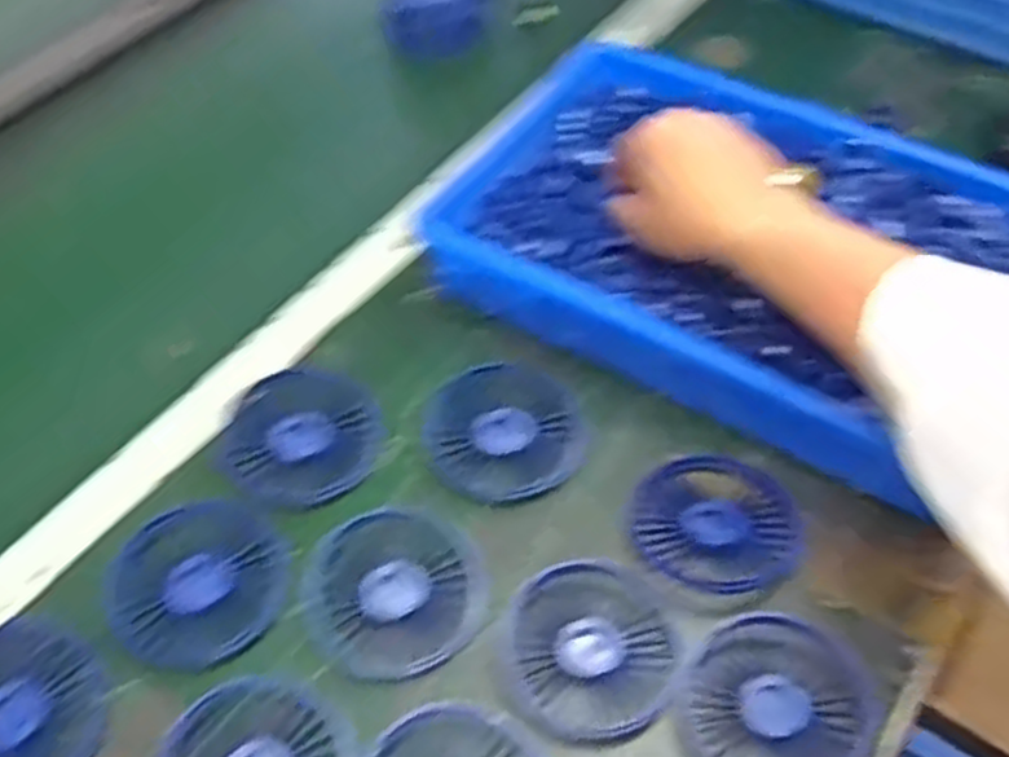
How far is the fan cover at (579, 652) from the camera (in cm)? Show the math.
Opposite edges: (589, 560), (589, 743)
Real span ≈ 9.3 cm
Apparent span = 743 − 560 = 183 px
Focal length ≈ 980 px
Distance = focal length × real span ÷ apparent span = 980 × 9.3 ÷ 183 = 49.8 cm
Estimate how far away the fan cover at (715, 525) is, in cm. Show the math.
Opposite edges: (628, 525), (800, 525)
Real span ≈ 9.4 cm
Apparent span = 800 − 628 = 172 px
Distance = focal length × real span ÷ apparent span = 980 × 9.4 ÷ 172 = 53.6 cm
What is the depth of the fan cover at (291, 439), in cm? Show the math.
Opposite edges: (221, 439), (381, 438)
Real span ≈ 9.2 cm
Apparent span = √((381 − 221)² + (439 − 438)²) = 160 px
Distance = focal length × real span ÷ apparent span = 980 × 9.2 ÷ 160 = 56.4 cm
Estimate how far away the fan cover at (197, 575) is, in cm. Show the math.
Opposite edges: (106, 585), (287, 585)
Real span ≈ 9.4 cm
Apparent span = 287 − 106 = 181 px
Distance = focal length × real span ÷ apparent span = 980 × 9.4 ÷ 181 = 50.9 cm
